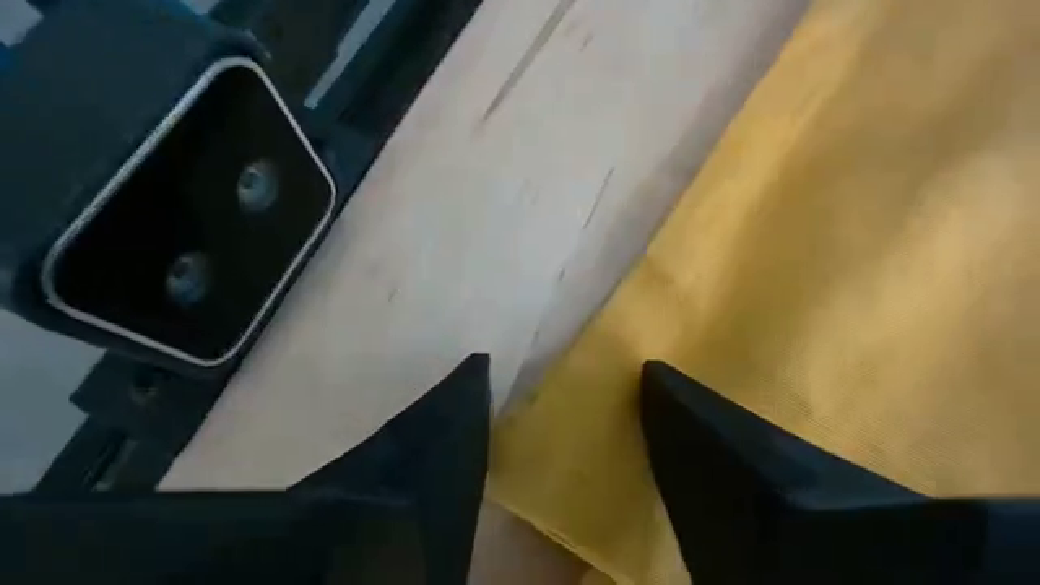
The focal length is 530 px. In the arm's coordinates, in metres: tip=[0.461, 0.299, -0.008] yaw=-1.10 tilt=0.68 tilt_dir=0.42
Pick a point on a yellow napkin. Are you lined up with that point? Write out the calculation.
Yellow napkin: pixel (832, 285)
Spot straight below the gripper: (570, 383)
Error right in the picture: about 0.054 m
Error up in the picture: about 0.020 m
Picture right, in the arm's axes = (cos(yaw), sin(yaw)) = (cos(-1.10), sin(-1.10)) = (0.454, -0.891)
Picture up, in the arm's axes = (-sin(yaw), cos(yaw)) = (0.891, 0.454)
Move = error right * picture right + error up * picture up = 0.054 * (0.454, -0.891) + 0.020 * (0.891, 0.454) = (0.042, -0.039) m
Target = tip + move = (0.461, 0.299) + (0.042, -0.039) = (0.503, 0.260) m
Length of the move = sqrt(0.042^2 + (-0.039)^2) = 0.057 m
Lined up (within 0.02 m)? 0.057 >= 0.02, so no
